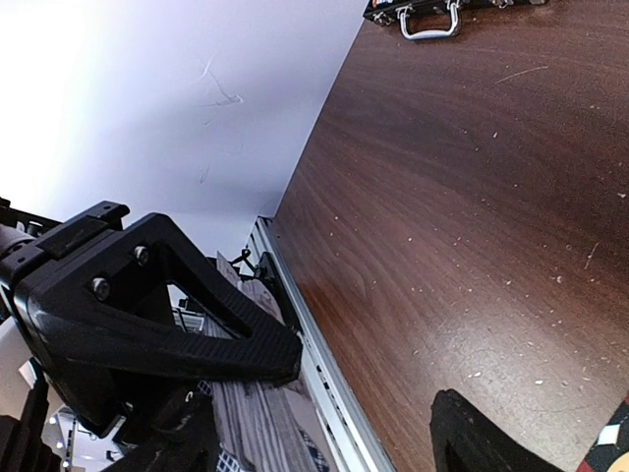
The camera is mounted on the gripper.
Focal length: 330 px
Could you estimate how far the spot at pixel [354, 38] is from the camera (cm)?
Maybe 54.4 cm.
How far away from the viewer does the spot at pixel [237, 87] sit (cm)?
The camera is 54.0 cm from the spot at pixel [237, 87].
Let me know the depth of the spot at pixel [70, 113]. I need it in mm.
About 461 mm.
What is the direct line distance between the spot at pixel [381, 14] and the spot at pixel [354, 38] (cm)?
That's roughly 15.8 cm.
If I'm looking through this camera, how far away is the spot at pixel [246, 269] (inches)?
It's roughly 27.0 in from the lens.
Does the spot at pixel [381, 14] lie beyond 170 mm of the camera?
Yes
